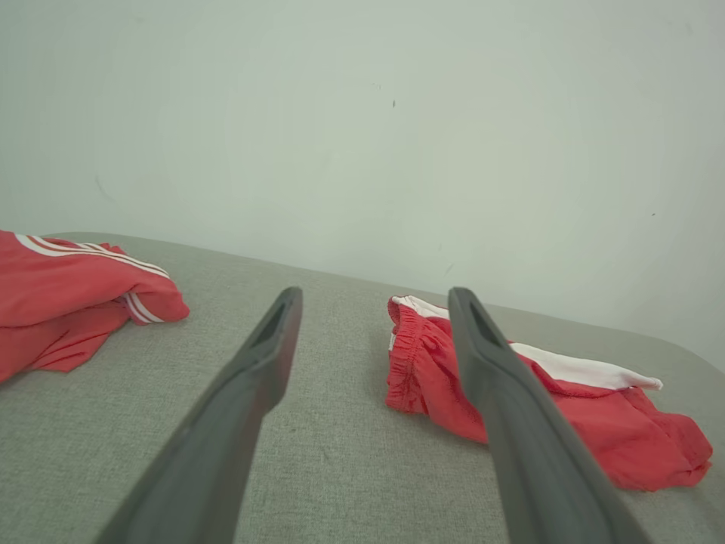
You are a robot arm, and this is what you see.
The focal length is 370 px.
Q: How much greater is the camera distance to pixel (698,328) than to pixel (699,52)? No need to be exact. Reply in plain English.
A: The additional distance from the camera to pixel (698,328), beyond pixel (699,52), is 10 in.
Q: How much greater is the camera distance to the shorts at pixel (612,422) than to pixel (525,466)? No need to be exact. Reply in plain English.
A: The additional distance from the camera to the shorts at pixel (612,422), beyond pixel (525,466), is 8 in.
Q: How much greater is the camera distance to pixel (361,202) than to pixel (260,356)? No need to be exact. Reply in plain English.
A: The additional distance from the camera to pixel (361,202), beyond pixel (260,356), is 20 in.
